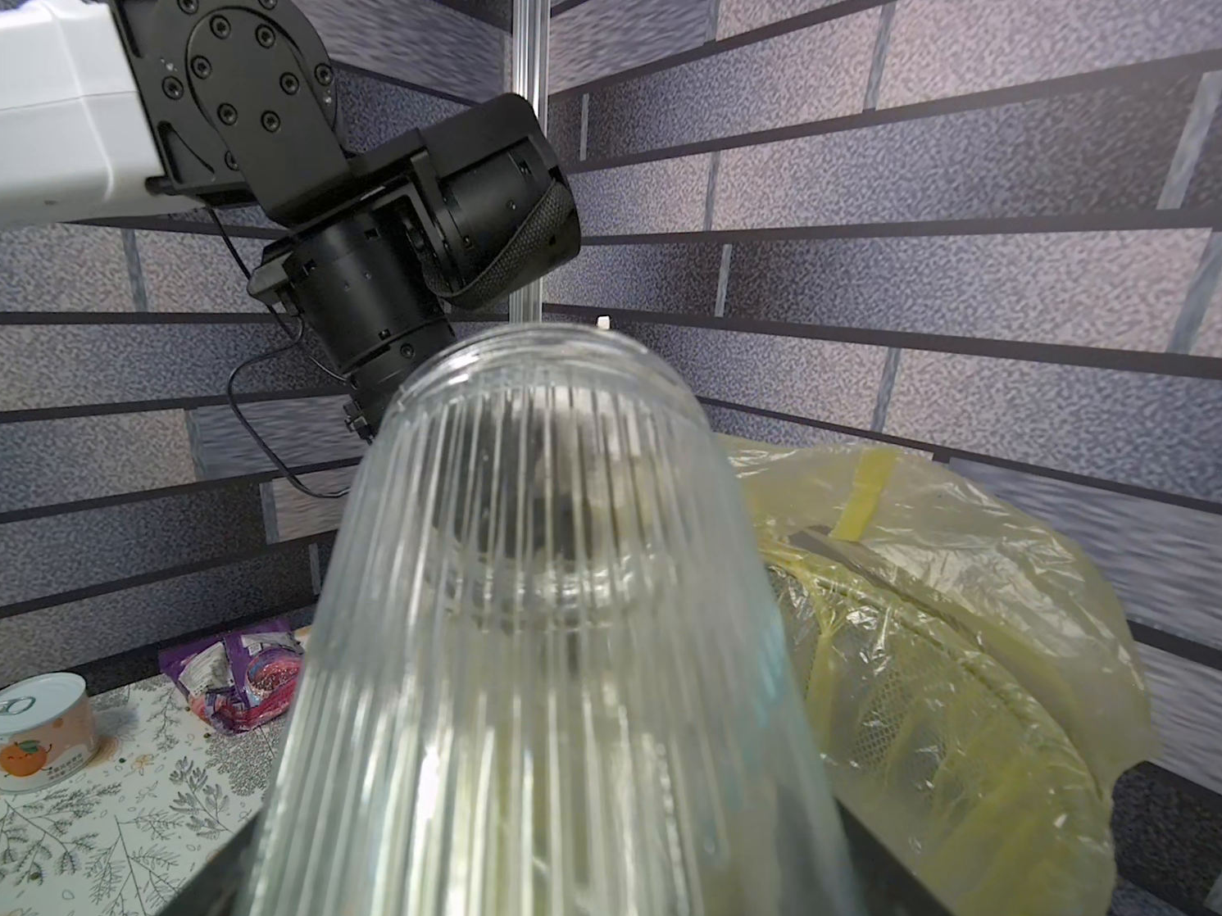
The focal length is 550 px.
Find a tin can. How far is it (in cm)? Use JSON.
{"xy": [34, 725], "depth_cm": 46.4}
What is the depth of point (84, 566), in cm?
58.7
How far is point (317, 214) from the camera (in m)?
0.221
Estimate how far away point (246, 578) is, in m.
0.698
